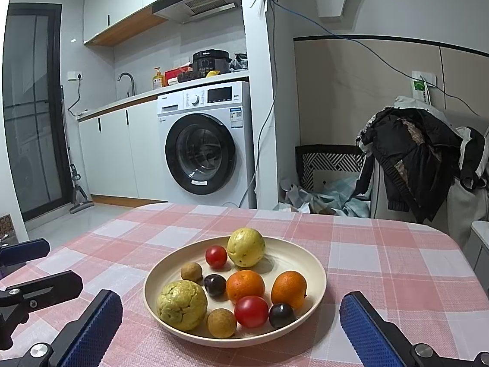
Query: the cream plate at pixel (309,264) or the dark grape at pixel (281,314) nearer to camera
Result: the dark grape
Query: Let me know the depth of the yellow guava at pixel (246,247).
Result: 31.0 cm
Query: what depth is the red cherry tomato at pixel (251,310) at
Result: 22.2 cm
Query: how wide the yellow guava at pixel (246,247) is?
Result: 4.7 cm
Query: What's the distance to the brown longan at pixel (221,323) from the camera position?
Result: 21.2 cm
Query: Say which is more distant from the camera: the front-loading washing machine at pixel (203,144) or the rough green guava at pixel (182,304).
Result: the front-loading washing machine
